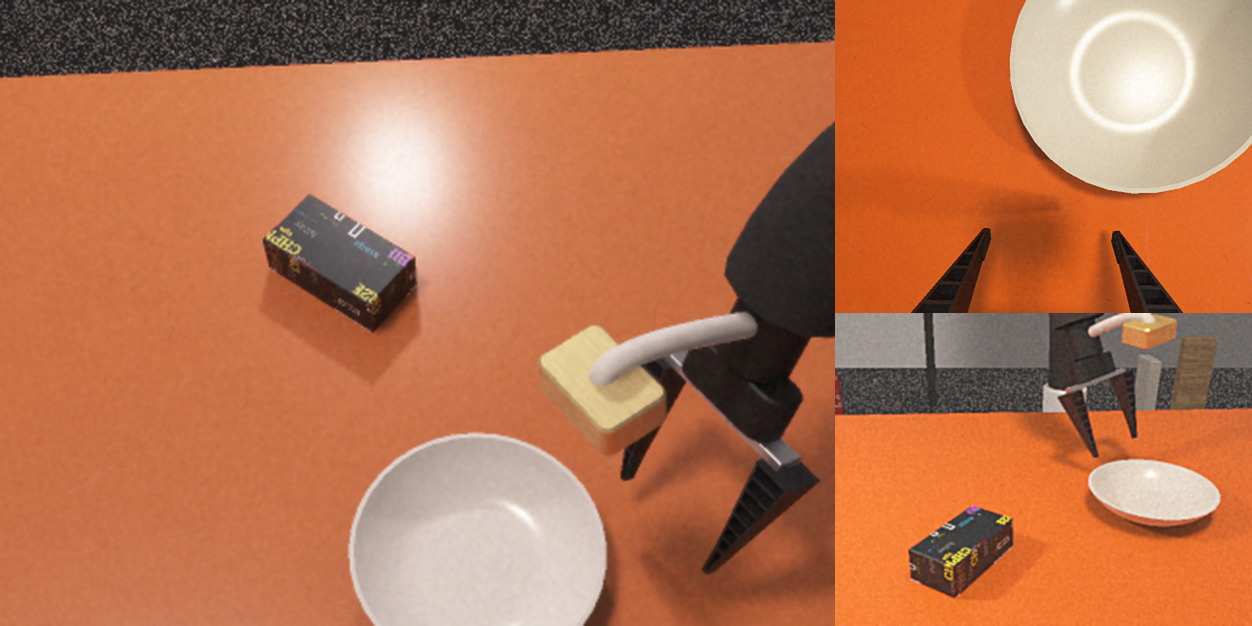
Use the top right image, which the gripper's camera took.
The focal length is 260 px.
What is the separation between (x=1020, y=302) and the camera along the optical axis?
0.20 meters

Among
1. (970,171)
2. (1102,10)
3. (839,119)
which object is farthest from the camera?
(839,119)

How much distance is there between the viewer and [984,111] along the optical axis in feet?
0.67

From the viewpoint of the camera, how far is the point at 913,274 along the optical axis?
0.22 metres

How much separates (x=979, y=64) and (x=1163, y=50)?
0.13 m

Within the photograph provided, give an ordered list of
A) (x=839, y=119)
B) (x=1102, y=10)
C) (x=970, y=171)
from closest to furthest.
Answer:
1. (x=1102, y=10)
2. (x=970, y=171)
3. (x=839, y=119)

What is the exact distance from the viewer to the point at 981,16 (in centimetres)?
20.4

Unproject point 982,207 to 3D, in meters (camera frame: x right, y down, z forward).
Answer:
(-0.047, 0.040, 0.205)

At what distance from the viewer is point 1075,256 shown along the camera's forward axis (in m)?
0.19

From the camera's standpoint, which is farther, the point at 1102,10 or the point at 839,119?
the point at 839,119

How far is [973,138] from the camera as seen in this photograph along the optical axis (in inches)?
8.10

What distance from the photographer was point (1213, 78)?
16.8cm

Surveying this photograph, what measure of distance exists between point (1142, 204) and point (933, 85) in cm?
18.3

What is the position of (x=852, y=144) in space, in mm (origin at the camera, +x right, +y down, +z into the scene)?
(-159, -9, 225)

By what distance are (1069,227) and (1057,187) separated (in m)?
0.03

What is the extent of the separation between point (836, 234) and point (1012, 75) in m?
0.21

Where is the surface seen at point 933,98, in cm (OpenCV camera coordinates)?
(-8.6, -4.5, 21.2)

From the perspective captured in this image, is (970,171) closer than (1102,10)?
No

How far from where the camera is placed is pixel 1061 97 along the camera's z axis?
0.19 m

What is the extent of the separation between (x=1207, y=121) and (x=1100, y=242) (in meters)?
0.11

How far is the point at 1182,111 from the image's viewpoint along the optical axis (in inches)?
6.88

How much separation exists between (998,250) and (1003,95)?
11.9cm
